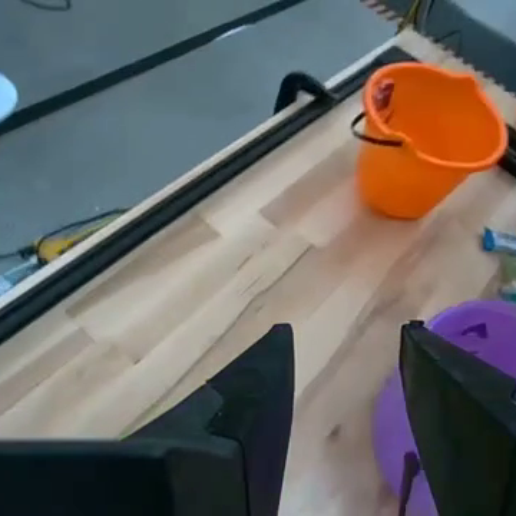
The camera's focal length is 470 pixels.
If the next step is grabbing the thin black handle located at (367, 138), which way, right or left in the camera image, should the gripper head? -> right
Does dragging the thin black handle leftward take it away from the middle of the image? -> no
